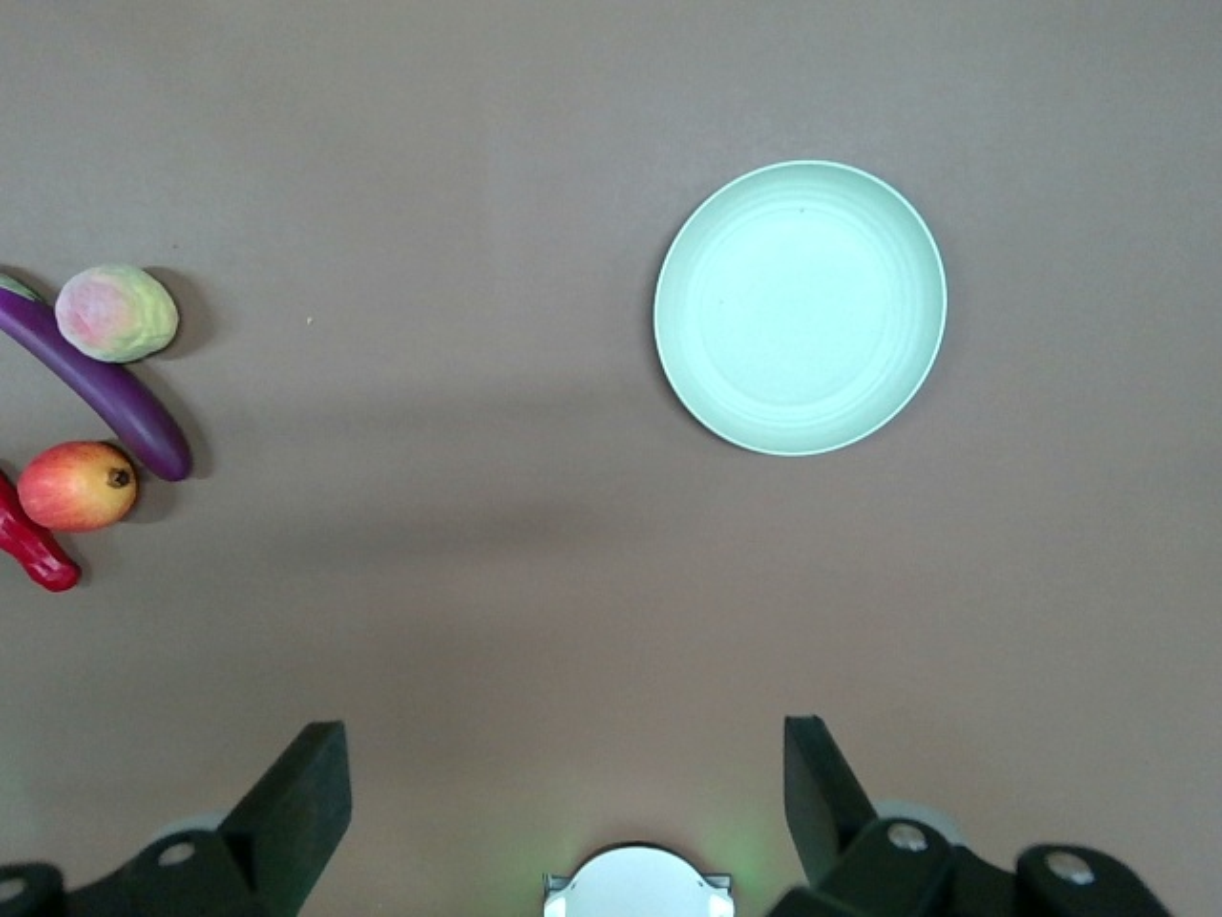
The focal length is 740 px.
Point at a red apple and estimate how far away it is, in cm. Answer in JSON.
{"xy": [79, 488], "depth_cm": 59.3}
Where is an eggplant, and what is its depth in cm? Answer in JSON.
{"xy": [121, 400], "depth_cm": 60.2}
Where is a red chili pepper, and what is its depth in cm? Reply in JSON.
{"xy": [23, 535], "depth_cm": 63.7}
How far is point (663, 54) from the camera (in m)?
0.55
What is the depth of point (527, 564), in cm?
65.8
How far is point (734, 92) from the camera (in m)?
0.56
